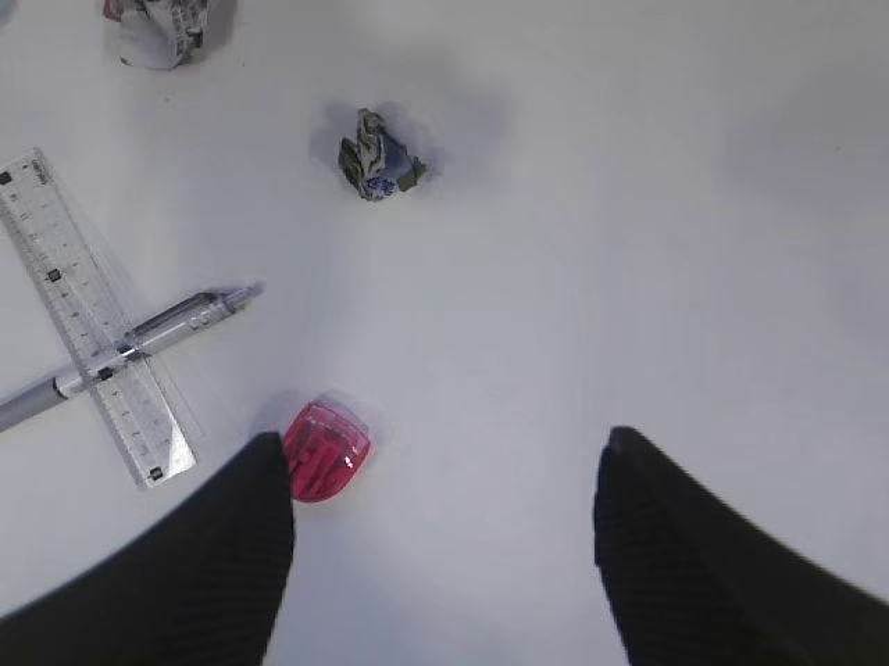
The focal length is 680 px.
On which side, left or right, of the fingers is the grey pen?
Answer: left
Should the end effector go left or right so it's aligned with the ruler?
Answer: left
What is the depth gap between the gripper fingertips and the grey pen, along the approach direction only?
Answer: 0.186 m
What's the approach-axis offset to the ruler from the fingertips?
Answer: 0.187 m
